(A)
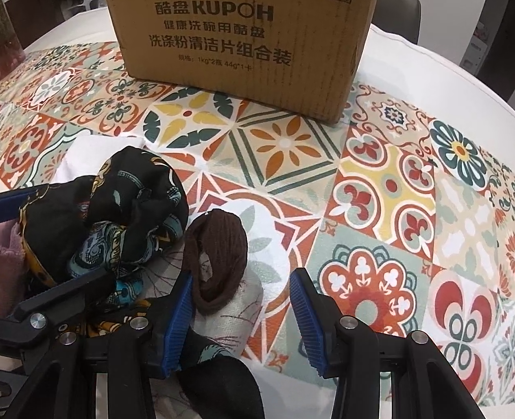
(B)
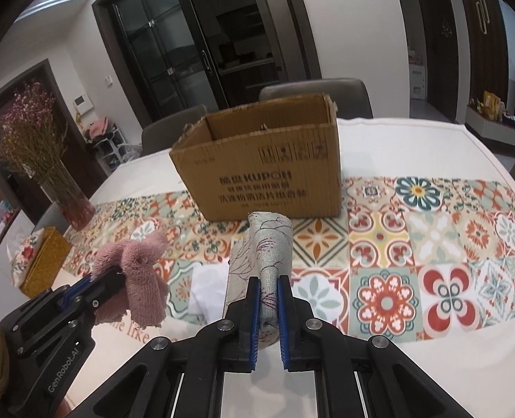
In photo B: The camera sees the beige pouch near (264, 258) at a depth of 12.6cm.
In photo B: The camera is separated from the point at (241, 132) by 39.9cm.
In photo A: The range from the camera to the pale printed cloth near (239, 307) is 10.8cm.
